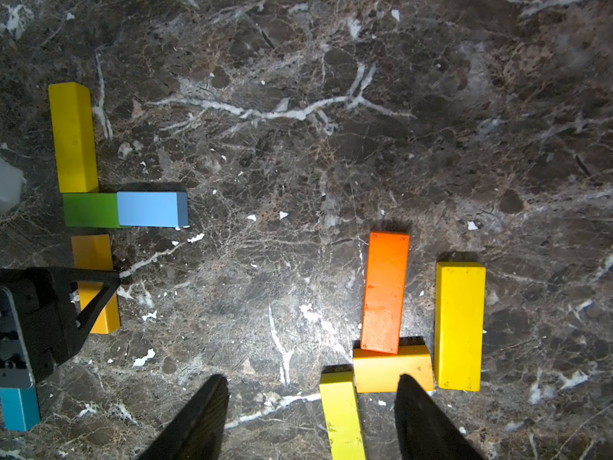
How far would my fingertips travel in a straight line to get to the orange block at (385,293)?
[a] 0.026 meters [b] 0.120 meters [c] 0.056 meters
[b]
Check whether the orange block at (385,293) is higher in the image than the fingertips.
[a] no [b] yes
[b]
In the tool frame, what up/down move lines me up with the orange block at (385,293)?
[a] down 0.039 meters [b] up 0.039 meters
[a]
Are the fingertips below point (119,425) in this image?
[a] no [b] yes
[a]
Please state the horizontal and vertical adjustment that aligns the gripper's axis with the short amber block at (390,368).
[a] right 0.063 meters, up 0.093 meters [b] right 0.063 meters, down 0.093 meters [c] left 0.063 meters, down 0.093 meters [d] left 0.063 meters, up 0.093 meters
[b]
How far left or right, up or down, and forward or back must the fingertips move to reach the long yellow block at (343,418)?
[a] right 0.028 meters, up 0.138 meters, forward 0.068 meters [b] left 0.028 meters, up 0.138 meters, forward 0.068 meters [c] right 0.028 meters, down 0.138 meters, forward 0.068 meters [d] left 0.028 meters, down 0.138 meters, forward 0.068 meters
[c]
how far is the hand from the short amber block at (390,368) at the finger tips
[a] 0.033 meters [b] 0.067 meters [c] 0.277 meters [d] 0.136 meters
[d]
